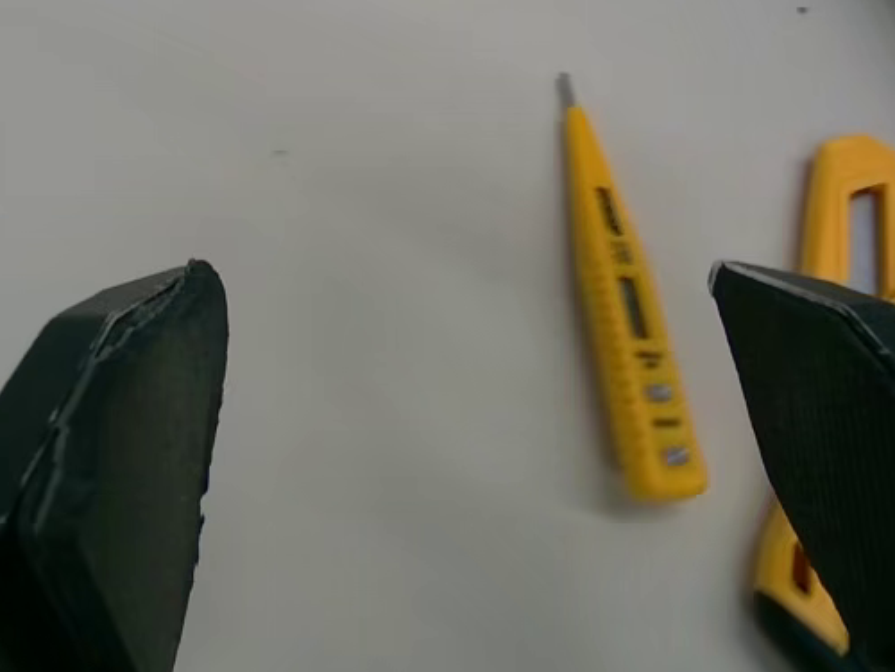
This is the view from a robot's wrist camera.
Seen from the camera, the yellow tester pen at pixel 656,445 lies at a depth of 149 millimetres.
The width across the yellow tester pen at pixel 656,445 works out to 17 millimetres.
